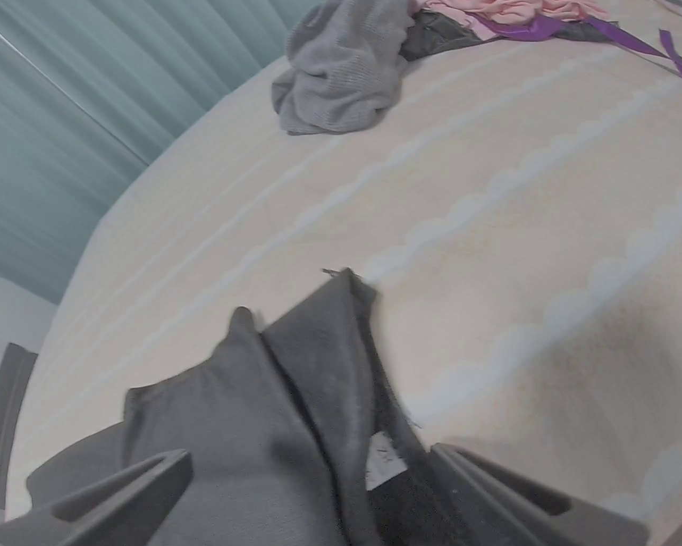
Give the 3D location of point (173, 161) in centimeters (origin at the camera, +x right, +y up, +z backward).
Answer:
(-47.4, 34.3, -69.9)

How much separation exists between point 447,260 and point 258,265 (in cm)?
13.5

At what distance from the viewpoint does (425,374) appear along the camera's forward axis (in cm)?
11.4

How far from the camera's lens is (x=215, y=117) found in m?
0.763

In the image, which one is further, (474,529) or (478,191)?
(478,191)

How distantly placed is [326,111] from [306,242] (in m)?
0.135

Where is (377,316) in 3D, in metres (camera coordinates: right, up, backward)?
(0.019, -0.022, -0.139)

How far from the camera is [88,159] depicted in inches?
43.61

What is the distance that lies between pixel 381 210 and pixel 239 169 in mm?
244

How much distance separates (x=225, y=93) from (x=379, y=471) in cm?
158.3

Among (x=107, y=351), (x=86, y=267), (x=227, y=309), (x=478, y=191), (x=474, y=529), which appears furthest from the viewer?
(x=86, y=267)

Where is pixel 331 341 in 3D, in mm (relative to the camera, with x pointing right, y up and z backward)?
(-4, -32, -127)

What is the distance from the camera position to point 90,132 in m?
1.028

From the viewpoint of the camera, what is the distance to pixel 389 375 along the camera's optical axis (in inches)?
4.71

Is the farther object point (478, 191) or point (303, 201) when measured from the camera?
point (303, 201)

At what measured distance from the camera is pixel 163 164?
79.3 cm

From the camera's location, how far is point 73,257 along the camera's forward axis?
1456 mm

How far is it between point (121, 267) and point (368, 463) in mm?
516

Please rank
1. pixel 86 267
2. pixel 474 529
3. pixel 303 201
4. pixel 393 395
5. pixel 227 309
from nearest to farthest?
pixel 474 529, pixel 393 395, pixel 227 309, pixel 303 201, pixel 86 267

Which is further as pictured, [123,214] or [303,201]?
[123,214]

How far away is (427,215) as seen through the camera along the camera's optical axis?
0.161m

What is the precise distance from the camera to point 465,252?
13.8 cm

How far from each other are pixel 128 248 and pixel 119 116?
1197 mm
